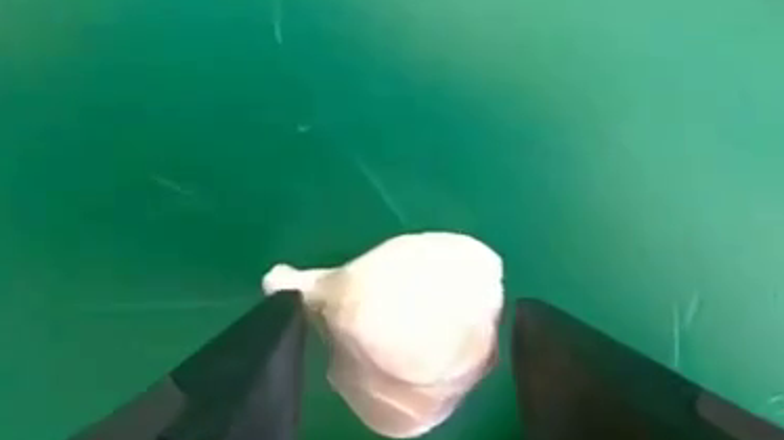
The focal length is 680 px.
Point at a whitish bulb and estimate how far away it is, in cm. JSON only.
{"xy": [401, 327], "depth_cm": 10.2}
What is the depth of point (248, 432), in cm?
6.7
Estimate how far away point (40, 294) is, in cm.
11.6
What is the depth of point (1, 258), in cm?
11.3
